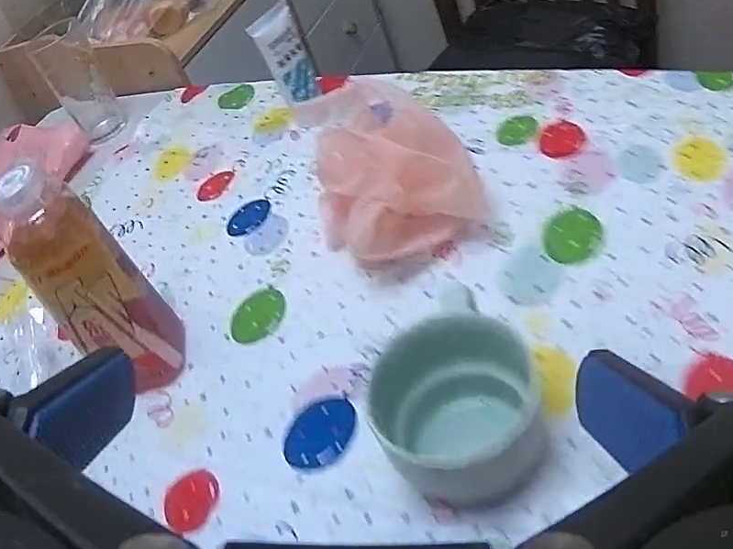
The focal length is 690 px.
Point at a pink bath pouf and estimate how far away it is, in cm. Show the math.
Pixel: (395, 190)
Edge pixels: (381, 83), (414, 257)
Size in the image = √((414 - 381)² + (257 - 83)²) = 177 px
True size ≈ 11.8 cm
Distance from the camera = focal length · true size / size in the image = 690 · 11.8 / 177 = 46.0 cm
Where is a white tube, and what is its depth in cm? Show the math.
Pixel: (286, 53)
Edge pixels: (265, 12), (309, 101)
Size in the image = √((309 - 265)² + (101 - 12)²) = 99 px
True size ≈ 9.2 cm
Distance from the camera = focal length · true size / size in the image = 690 · 9.2 / 99 = 64.1 cm
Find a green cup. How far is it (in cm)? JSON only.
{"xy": [460, 418], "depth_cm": 35.2}
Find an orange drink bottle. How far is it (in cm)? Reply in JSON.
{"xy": [90, 294], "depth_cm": 39.8}
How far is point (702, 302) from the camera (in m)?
0.371
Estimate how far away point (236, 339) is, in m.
0.469
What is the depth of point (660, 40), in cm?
116.5
